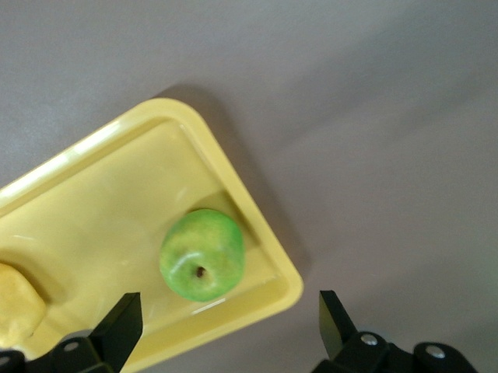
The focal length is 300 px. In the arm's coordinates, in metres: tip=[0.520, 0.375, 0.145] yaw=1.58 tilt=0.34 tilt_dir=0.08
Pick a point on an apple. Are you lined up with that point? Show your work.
Apple: at (203, 252)
Spot straight below the gripper: (233, 196)
Gap right in the picture: about -0.026 m
Gap up in the picture: about -0.038 m
Picture right, in the arm's axes = (cos(yaw), sin(yaw)) = (cos(1.58), sin(1.58)) = (-0.009, 1.000)
Picture up, in the arm's axes = (-sin(yaw), cos(yaw)) = (-1.000, -0.009)
Move = gap right * picture right + gap up * picture up = -0.026 * (-0.009, 1.000) + (-0.038) * (-1.000, -0.009) = (0.038, -0.026) m
Target = tip + move = (0.520, 0.375) + (0.038, -0.026) = (0.558, 0.349) m
Length of the move = sqrt(0.038^2 + (-0.026)^2) = 0.046 m
Lined up (within 0.02 m)? 0.046 >= 0.02, so no
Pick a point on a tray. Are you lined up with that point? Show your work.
Tray: at (87, 219)
Spot straight below the gripper: (233, 196)
Gap right in the picture: about -0.150 m
Gap up in the picture: about -0.037 m
Picture right, in the arm's axes = (cos(yaw), sin(yaw)) = (cos(1.58), sin(1.58)) = (-0.009, 1.000)
Picture up, in the arm's axes = (-sin(yaw), cos(yaw)) = (-1.000, -0.009)
Move = gap right * picture right + gap up * picture up = -0.150 * (-0.009, 1.000) + (-0.037) * (-1.000, -0.009) = (0.038, -0.150) m
Target = tip + move = (0.520, 0.375) + (0.038, -0.150) = (0.558, 0.225) m
Length of the move = sqrt(0.038^2 + (-0.150)^2) = 0.155 m
Lined up (within 0.02 m)? 0.155 >= 0.02, so no
